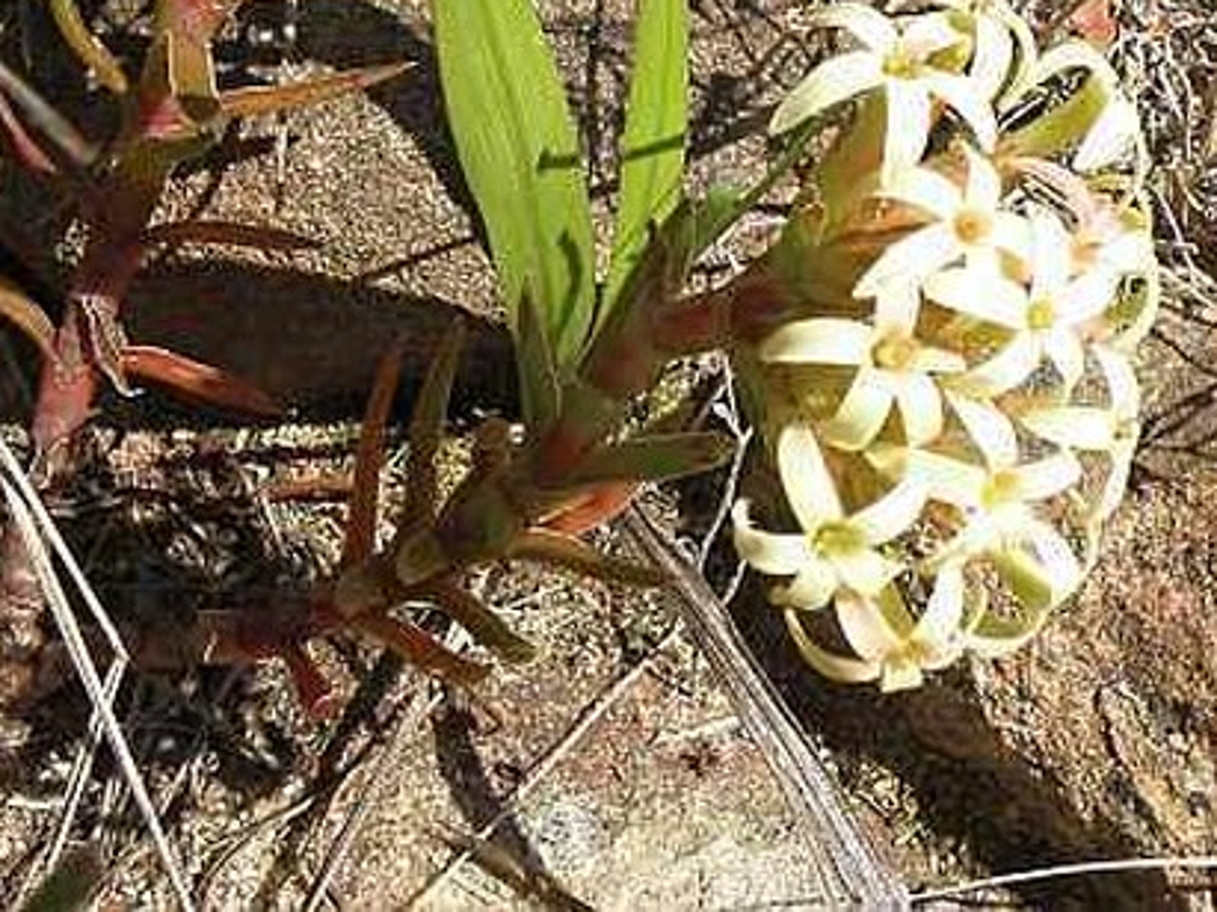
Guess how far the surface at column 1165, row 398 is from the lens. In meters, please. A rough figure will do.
0.45 meters.
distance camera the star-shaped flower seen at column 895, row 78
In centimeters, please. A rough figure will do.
33 centimeters.
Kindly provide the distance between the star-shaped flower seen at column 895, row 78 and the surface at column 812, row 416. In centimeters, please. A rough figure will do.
3 centimeters.
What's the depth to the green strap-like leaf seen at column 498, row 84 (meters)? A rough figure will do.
0.35 meters.
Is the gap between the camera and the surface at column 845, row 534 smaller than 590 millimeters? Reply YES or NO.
YES.
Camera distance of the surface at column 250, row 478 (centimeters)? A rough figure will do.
46 centimeters.
